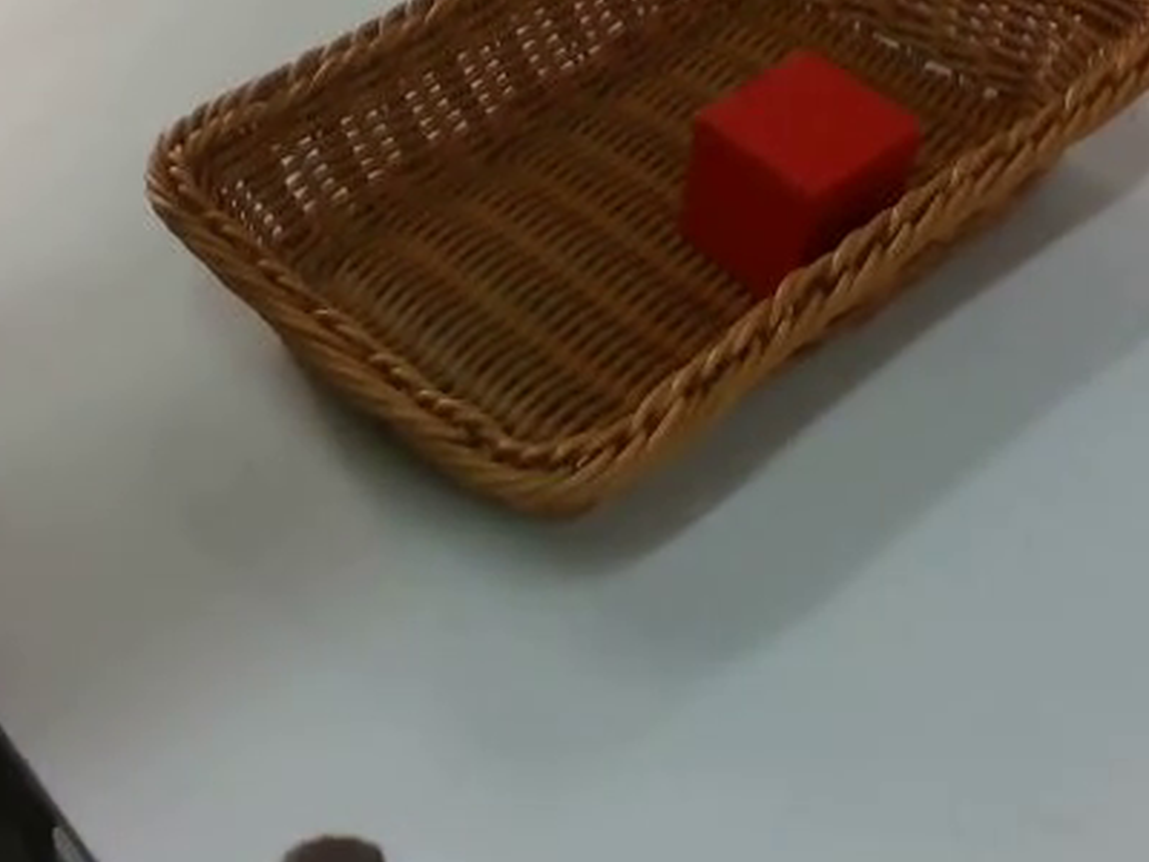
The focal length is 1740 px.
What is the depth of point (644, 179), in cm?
59.1
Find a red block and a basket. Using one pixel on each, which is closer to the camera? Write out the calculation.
Red block: pixel (799, 156), depth ≈ 51.0 cm
Basket: pixel (443, 199), depth ≈ 59.1 cm
Compare the depths: 51.0 < 59.1
Closer: red block
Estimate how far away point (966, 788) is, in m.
0.44
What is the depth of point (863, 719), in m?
0.46
